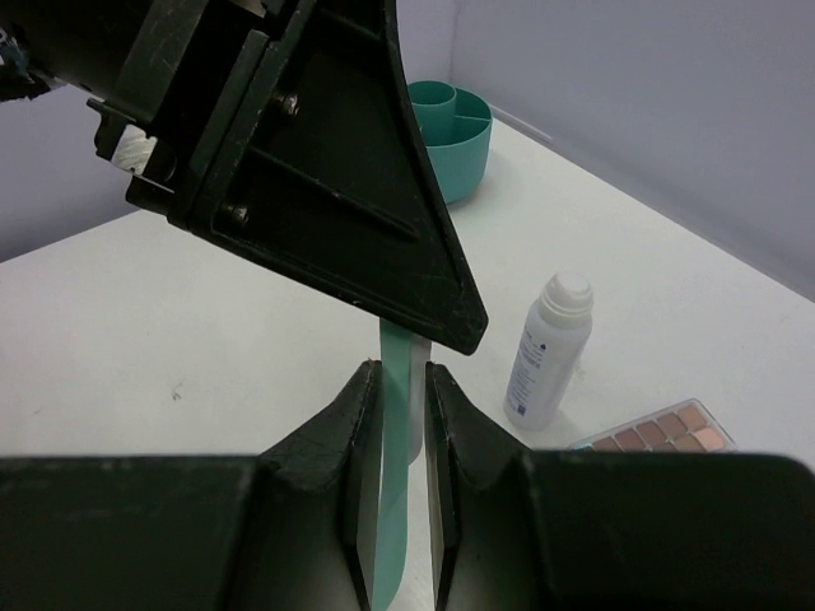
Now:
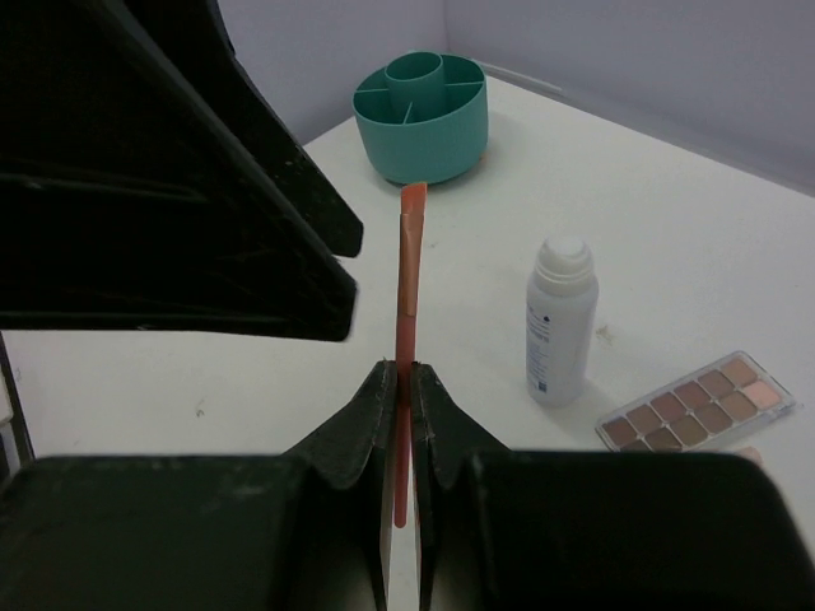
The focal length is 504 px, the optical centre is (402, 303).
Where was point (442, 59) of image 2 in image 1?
[456, 92]
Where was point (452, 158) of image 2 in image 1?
[451, 185]
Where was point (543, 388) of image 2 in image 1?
[521, 411]
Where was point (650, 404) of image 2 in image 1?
[614, 437]
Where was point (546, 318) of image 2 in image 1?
[543, 346]
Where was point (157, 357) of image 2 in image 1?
[134, 334]
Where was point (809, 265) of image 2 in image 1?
[755, 331]
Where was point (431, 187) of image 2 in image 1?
hidden
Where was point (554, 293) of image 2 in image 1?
[555, 324]
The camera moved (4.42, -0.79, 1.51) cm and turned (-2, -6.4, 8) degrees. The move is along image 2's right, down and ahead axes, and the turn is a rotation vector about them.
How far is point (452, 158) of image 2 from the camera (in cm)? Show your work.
Same point in image 1: (451, 185)
Lens distortion: small
Corrected for the turn = (451, 185) rotated by (2, 6.4, -8) degrees = (491, 155)
Disparity in x = 491 - 452 = 39 px
Pixels from centre = 491 - 402 = 89 px
Depth = (focal length × move right - pixels from centre × move ahead) / disparity = (504 × 4.42 - 89 × 1.51) / 39 = (2227.68 - 134.39) / 39 = 2093.29 / 39 = 53.7 cm
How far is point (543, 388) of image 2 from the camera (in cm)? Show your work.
Same point in image 1: (521, 411)
Lens distortion: small
Corrected for the turn = (521, 411) rotated by (2, 6.4, -8) degrees = (594, 374)
Disparity in x = 594 - 543 = 51 px
Pixels from centre = 594 - 402 = 192 px
Depth = (focal length × move right - pixels from centre × move ahead) / disparity = (504 × 4.42 - 192 × 1.51) / 51 = (2227.68 - 289.92) / 51 = 1937.76 / 51 = 38.0 cm
